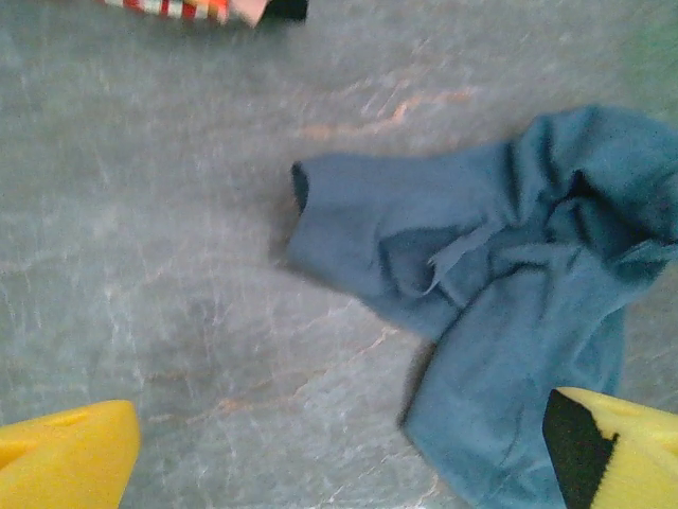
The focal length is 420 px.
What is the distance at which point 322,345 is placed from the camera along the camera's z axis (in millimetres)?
300

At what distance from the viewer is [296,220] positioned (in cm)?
30.8

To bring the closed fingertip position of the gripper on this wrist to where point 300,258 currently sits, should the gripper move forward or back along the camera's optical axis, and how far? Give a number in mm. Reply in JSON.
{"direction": "forward", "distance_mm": 190}

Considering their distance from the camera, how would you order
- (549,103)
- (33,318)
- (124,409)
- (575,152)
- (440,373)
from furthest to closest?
(549,103), (575,152), (440,373), (33,318), (124,409)

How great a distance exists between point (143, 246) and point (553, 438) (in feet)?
0.843

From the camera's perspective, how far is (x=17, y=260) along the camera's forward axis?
9.91 inches

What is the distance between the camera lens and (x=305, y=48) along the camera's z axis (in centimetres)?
33.2

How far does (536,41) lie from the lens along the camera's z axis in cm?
40.9

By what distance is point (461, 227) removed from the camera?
13.01 inches

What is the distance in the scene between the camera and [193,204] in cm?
28.8

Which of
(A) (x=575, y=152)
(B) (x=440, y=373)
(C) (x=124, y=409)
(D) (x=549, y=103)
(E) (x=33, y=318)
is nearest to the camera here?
(C) (x=124, y=409)

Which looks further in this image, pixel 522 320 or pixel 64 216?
pixel 522 320

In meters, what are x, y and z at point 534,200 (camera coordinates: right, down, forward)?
(0.169, -0.046, 0.350)

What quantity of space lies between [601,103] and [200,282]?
428 millimetres

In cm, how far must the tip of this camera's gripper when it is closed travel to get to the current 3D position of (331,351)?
21.0

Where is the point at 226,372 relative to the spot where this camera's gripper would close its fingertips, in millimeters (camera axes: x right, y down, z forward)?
(-73, 44, 184)

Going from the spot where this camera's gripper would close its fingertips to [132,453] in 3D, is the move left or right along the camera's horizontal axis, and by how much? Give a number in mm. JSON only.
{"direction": "left", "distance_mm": 47}

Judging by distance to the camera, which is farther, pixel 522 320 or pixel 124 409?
pixel 522 320

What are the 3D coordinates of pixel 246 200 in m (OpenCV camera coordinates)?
(-0.063, -0.039, 0.299)

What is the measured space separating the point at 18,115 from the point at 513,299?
0.368m

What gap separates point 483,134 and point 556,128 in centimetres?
5.9

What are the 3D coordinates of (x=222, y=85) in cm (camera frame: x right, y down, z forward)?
(-8.2, -12.6, 30.7)

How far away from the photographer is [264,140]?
0.310 m

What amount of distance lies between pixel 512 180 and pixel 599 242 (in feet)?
0.278

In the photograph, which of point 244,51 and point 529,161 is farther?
point 529,161

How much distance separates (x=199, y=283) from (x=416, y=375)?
0.573 ft

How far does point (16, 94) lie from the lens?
26.5 centimetres
